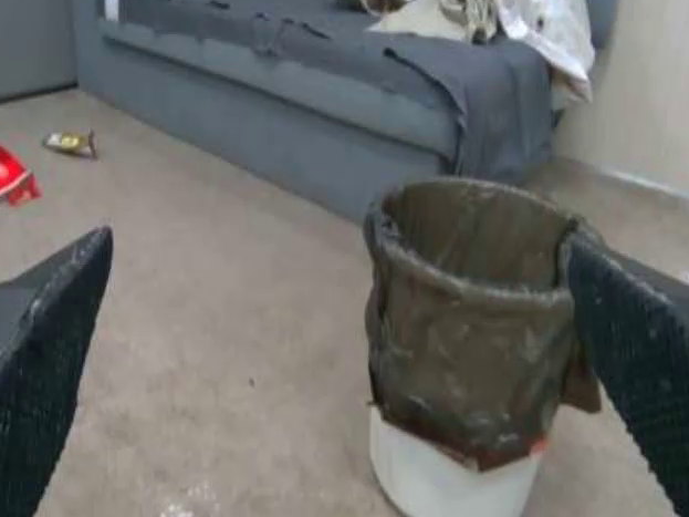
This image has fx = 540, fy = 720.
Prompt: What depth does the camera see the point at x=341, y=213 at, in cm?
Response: 121cm

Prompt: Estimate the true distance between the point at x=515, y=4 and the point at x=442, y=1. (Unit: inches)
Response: 6in

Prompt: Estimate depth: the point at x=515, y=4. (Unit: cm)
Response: 125cm

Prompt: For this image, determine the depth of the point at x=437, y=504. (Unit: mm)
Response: 583mm

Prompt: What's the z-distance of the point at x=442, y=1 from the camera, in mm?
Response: 1267mm

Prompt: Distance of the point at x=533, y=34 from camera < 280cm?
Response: yes

